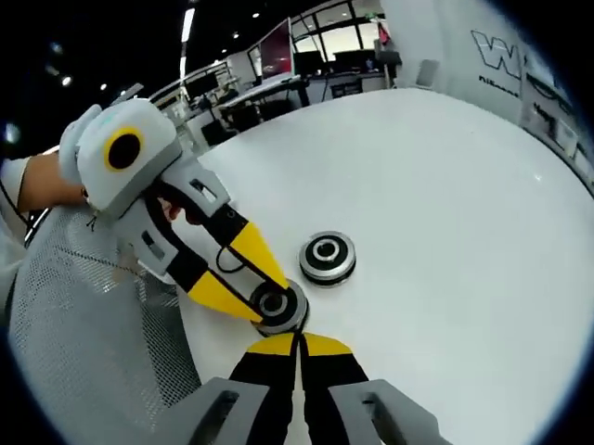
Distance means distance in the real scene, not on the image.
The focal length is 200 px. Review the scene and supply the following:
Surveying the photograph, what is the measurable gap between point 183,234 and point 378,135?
35.6 centimetres

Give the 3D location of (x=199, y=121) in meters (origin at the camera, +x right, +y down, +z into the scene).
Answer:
(-1.738, -2.016, 2.656)

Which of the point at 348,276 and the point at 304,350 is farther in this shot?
the point at 348,276

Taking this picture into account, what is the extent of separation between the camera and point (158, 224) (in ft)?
0.364

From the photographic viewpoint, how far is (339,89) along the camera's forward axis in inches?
61.58

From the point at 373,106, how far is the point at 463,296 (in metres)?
0.555

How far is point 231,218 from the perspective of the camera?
0.123m

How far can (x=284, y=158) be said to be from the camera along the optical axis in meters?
0.303

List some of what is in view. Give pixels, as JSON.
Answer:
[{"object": "rubber ring", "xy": [299, 313]}]

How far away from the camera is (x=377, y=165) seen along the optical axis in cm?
23.4

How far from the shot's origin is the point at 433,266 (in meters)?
0.129

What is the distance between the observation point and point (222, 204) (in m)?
0.124

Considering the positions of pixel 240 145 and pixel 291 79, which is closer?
pixel 240 145

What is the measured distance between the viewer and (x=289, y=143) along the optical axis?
34.9cm

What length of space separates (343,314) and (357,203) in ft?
0.381

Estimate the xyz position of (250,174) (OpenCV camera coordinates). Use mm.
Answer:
(-78, -101, 297)

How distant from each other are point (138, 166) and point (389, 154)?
0.293m

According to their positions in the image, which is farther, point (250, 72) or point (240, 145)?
point (250, 72)
